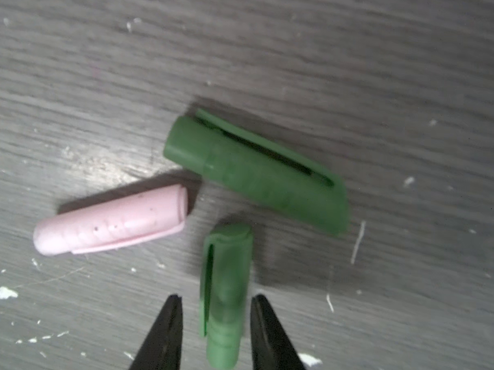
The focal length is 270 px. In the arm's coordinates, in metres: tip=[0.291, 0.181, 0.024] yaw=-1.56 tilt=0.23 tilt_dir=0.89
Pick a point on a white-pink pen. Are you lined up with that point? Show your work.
White-pink pen: at (147, 216)
Going straight down, the gripper lands at: (216, 303)
Error right in the image ~ -0.022 m
Error up in the image ~ 0.032 m
Image right, in the arm's axes = (cos(yaw), sin(yaw)) = (cos(-1.56), sin(-1.56)) = (0.011, -1.000)
Image up, in the arm's axes = (-sin(yaw), cos(yaw)) = (1.000, 0.011)
Move = error right * image right + error up * image up = -0.022 * (0.011, -1.000) + 0.032 * (1.000, 0.011) = (0.032, 0.022) m
Goal = tip + move = (0.291, 0.181) + (0.032, 0.022) = (0.323, 0.203) m
Length of the move = sqrt(0.032**2 + 0.022**2) = 0.039 m
Lined up (within 0.02 m)? 0.039 >= 0.02, so no
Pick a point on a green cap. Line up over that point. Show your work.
Green cap: at (228, 241)
Going straight down, the gripper lands at: (216, 303)
Error right in the image ~ 0.003 m
Error up in the image ~ 0.023 m
Image right, in the arm's axes = (cos(yaw), sin(yaw)) = (cos(-1.56), sin(-1.56)) = (0.011, -1.000)
Image up, in the arm's axes = (-sin(yaw), cos(yaw)) = (1.000, 0.011)
Move = error right * image right + error up * image up = 0.003 * (0.011, -1.000) + 0.023 * (1.000, 0.011) = (0.023, -0.003) m
Goal = tip + move = (0.291, 0.181) + (0.023, -0.003) = (0.314, 0.178) m
Length of the move = sqrt(0.023**2 + (-0.003)**2) = 0.023 m
Lined up before moving (within 0.02 m)? 0.023 >= 0.02, so no
